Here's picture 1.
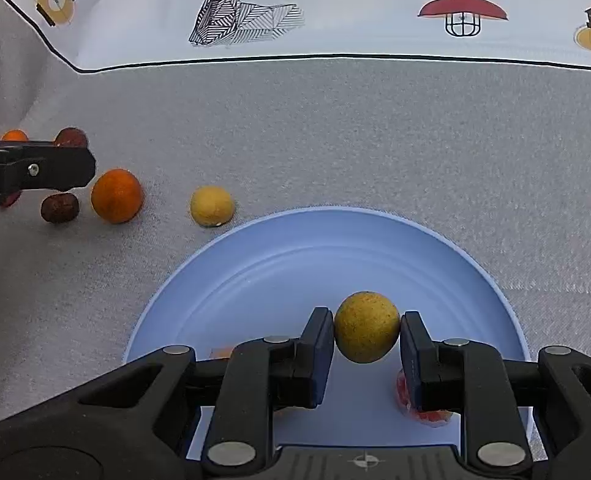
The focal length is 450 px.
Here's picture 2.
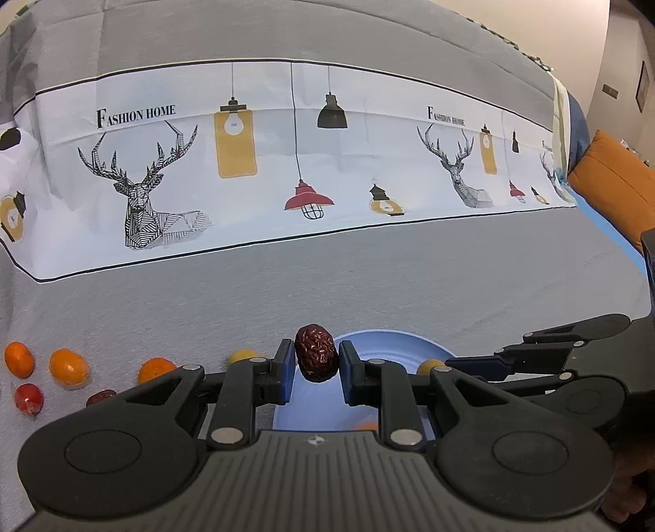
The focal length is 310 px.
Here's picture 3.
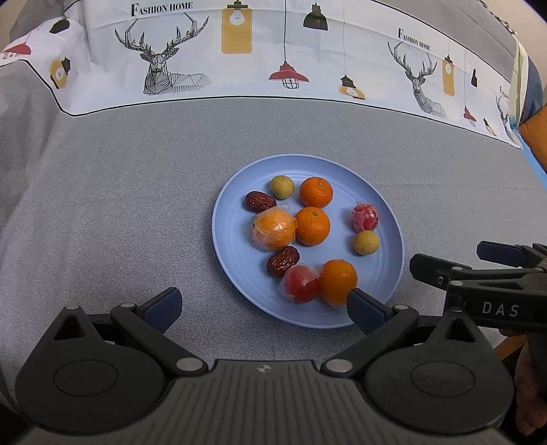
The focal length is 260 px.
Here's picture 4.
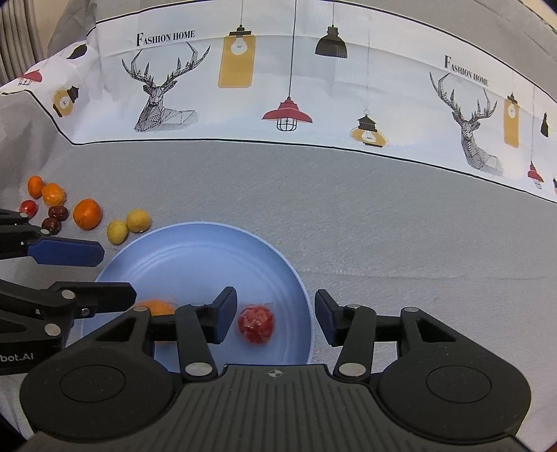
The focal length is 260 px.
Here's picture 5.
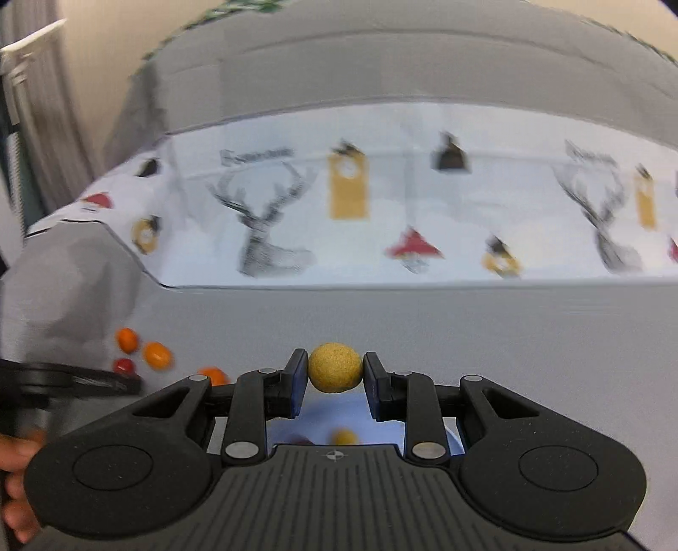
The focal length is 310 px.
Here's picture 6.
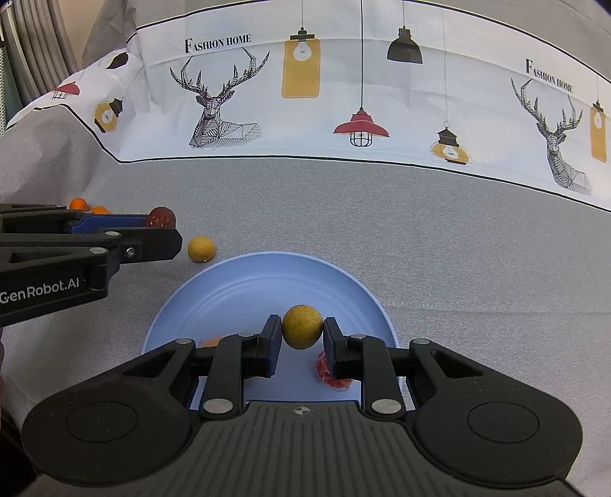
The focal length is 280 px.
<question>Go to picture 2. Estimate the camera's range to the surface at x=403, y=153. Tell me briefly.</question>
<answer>Approximately 0.551 m.</answer>
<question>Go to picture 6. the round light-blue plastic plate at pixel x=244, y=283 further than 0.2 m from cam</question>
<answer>yes</answer>
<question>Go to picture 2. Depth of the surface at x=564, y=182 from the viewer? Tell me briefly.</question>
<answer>Maybe 0.946 m.</answer>
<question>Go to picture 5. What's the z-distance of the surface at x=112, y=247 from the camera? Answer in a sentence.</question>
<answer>The camera is 0.402 m from the surface at x=112, y=247.</answer>
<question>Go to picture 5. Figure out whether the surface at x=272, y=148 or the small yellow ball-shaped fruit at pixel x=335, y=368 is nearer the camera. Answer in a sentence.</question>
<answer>That would be the small yellow ball-shaped fruit at pixel x=335, y=368.</answer>
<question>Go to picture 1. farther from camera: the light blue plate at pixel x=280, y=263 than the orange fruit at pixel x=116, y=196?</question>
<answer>no</answer>
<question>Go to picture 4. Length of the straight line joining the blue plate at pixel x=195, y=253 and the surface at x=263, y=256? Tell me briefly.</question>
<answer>Close to 0.067 m.</answer>
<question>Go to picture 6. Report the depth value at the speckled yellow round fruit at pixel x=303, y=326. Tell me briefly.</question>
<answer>0.135 m.</answer>
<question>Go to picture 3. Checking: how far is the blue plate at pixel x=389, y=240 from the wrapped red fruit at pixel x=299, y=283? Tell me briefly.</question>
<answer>0.126 m</answer>
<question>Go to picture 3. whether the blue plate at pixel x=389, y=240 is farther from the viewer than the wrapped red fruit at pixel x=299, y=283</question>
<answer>yes</answer>
